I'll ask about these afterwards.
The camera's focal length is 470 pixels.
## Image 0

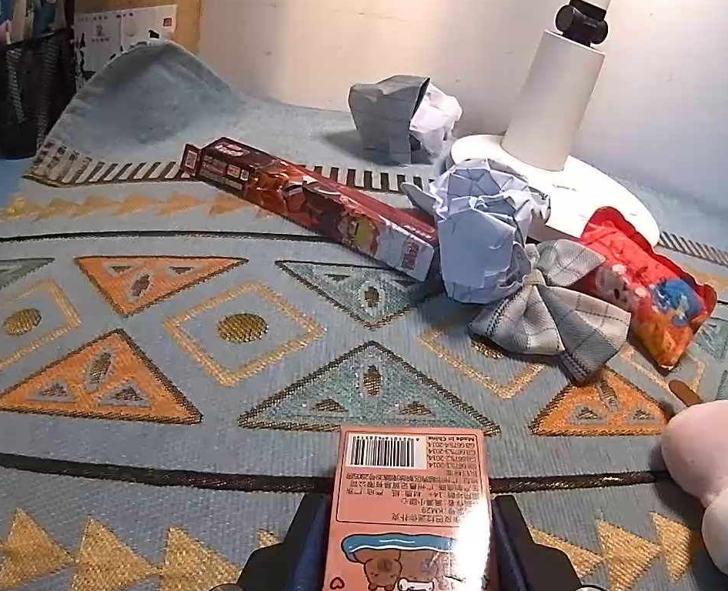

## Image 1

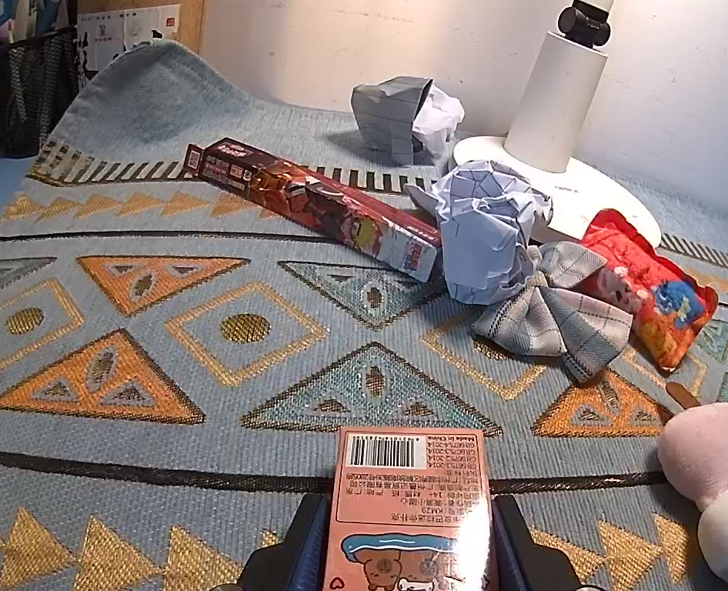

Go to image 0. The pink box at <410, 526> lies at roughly 10.0 centimeters from the camera.
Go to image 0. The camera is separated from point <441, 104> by 30.6 centimeters.
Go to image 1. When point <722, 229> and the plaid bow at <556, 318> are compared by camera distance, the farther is point <722, 229>.
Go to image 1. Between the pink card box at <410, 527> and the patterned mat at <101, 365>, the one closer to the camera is the pink card box.
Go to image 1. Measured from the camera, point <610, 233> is 23.4 centimeters away.
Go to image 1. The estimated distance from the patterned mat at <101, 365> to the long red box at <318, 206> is 12.7 centimeters.
